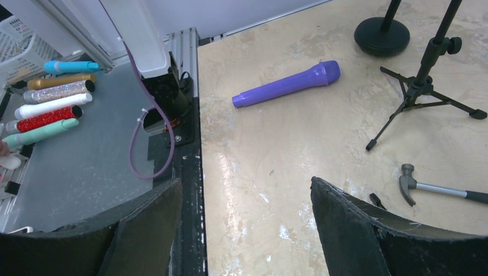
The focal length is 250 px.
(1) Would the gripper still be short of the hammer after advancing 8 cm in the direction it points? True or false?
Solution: true
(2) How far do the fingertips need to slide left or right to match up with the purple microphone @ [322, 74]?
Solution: 15.1 cm right to line up with the purple microphone.
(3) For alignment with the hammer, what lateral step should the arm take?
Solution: 25.3 cm right, approximately.
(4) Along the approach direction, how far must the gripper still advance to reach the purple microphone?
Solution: It's 36.0 cm.
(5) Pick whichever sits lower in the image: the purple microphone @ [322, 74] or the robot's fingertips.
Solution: In the image, the robot's fingertips appear lower than the purple microphone @ [322, 74].
